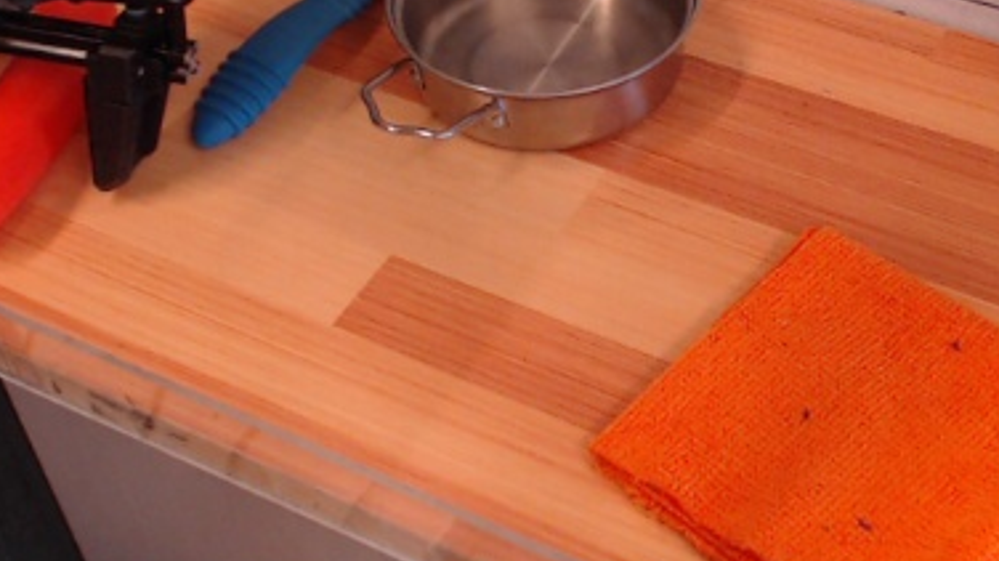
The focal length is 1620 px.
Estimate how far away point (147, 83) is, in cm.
47.3
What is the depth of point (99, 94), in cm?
46.8
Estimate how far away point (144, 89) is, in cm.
47.2
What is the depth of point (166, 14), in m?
0.46
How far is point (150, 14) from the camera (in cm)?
47.1
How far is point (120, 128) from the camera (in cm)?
47.4
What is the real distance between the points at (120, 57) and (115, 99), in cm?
1.5
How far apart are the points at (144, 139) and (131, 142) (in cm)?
2.2
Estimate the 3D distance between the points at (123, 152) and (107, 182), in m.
0.01
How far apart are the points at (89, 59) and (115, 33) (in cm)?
1.1
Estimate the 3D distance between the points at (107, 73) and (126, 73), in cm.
0.6
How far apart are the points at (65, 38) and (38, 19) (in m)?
0.01
